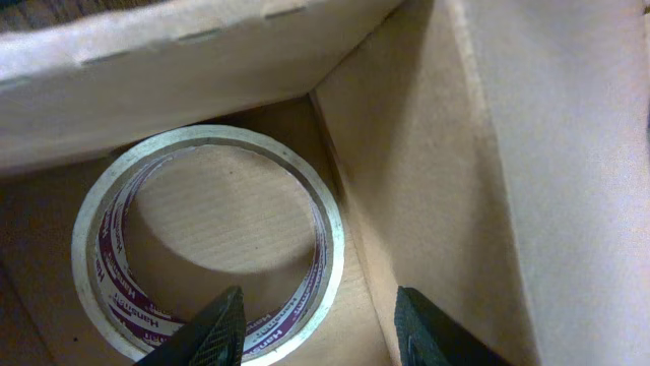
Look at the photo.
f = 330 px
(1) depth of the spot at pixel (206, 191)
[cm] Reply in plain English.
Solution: The camera depth at the spot at pixel (206, 191) is 13.0 cm.
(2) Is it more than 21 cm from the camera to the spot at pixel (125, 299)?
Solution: No.
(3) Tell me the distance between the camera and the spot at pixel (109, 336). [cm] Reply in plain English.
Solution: The range from the camera to the spot at pixel (109, 336) is 10.4 cm.
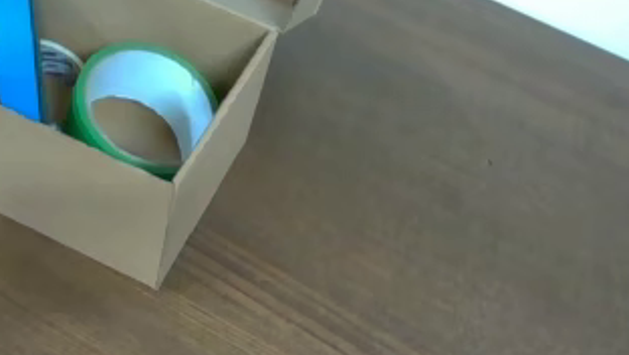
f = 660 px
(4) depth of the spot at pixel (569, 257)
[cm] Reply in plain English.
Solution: The camera depth at the spot at pixel (569, 257) is 47.8 cm.
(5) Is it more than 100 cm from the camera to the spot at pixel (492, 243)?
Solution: No.
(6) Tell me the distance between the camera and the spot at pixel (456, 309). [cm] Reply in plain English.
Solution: The range from the camera to the spot at pixel (456, 309) is 42.3 cm.
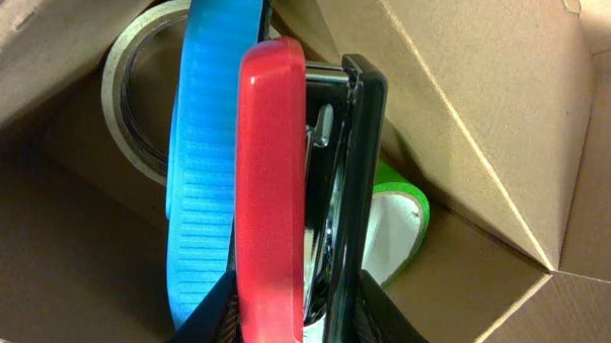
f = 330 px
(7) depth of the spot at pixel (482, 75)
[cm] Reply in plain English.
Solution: The camera depth at the spot at pixel (482, 75) is 11.1 cm.
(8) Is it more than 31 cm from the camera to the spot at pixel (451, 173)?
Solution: No.
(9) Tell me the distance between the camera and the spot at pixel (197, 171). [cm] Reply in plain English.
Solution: The range from the camera to the spot at pixel (197, 171) is 10.3 cm.
